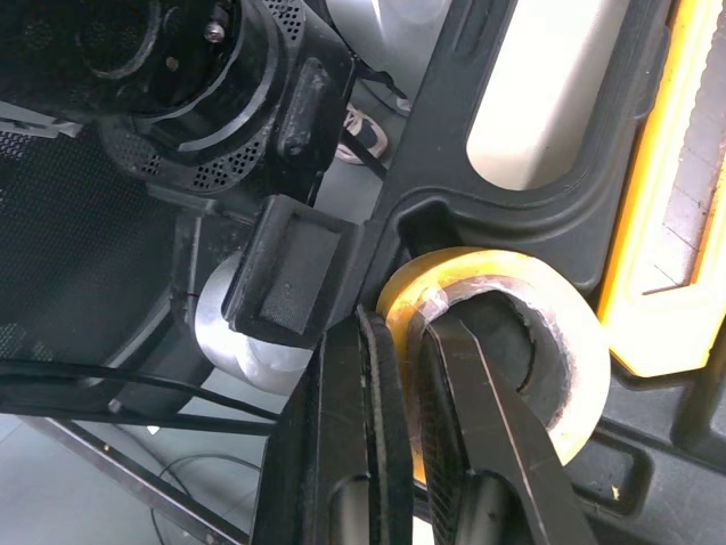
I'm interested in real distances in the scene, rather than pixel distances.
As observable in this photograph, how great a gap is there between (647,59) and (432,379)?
91 millimetres

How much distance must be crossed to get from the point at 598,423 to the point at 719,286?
39 millimetres

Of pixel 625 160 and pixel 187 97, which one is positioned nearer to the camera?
pixel 625 160

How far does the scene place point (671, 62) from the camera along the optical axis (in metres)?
0.104

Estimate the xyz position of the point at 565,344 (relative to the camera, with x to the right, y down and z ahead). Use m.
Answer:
(0.043, 0.015, 0.093)

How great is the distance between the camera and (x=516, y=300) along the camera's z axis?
96 mm

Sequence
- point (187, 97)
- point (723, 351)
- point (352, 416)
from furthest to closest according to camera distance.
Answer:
point (187, 97)
point (723, 351)
point (352, 416)

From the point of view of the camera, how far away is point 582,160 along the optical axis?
0.100 meters

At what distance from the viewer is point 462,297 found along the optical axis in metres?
0.092

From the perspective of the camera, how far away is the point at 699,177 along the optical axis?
0.103m

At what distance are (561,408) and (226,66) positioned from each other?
14.9cm

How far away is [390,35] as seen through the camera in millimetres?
250

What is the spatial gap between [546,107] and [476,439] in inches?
3.57

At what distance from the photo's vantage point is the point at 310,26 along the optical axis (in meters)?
0.190

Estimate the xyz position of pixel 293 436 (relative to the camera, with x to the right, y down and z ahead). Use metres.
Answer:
(-0.010, 0.024, 0.066)

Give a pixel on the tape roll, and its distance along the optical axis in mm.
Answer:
(545, 330), 96 mm

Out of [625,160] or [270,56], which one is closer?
[625,160]

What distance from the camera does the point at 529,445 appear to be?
0.205 ft
